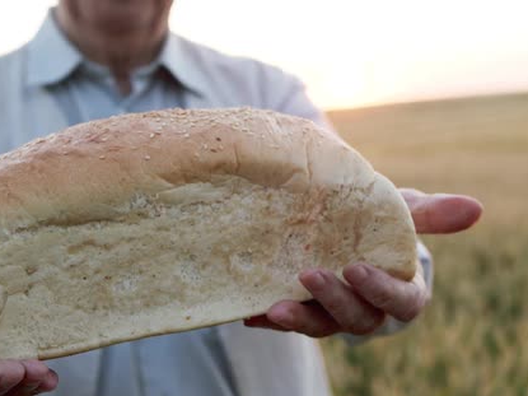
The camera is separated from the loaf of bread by 769 millimeters.
